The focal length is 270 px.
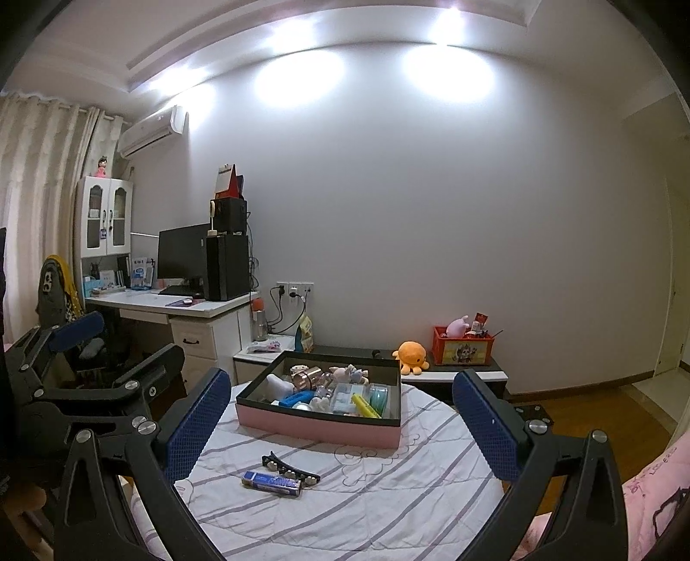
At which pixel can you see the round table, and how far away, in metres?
(388, 509), 0.241 metres

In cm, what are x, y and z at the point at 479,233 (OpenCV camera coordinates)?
(81.4, -36.4, 136.7)

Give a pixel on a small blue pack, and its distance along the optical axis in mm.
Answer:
(272, 483), 273 mm

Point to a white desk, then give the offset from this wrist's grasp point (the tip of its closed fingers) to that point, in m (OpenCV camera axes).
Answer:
(173, 312), offset (-0.868, 0.049, 1.065)

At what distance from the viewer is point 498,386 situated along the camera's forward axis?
1.11 metres

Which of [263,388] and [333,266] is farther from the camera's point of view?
[333,266]

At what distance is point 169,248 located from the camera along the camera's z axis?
158.4 centimetres

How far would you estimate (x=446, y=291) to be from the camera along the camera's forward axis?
1.46 meters

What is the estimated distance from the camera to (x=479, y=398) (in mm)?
85

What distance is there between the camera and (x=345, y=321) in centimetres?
159.5

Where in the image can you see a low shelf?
[453, 371]

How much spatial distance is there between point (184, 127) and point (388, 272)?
201.1 cm

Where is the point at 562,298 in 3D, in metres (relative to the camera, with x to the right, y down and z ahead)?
(1.483, 0.017, 1.306)

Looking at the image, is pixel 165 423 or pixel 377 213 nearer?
pixel 165 423

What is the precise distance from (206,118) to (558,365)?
321.3 cm

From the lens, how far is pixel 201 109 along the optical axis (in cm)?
154.1

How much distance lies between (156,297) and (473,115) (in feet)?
7.82

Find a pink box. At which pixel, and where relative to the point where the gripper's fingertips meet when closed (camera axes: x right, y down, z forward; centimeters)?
(319, 427), offset (-3.2, 17.0, 25.1)

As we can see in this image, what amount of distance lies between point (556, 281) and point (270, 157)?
2032mm

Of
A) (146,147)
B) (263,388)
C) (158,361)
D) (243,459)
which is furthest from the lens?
(146,147)

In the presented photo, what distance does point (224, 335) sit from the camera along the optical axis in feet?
4.17

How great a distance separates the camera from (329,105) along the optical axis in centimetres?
138.2
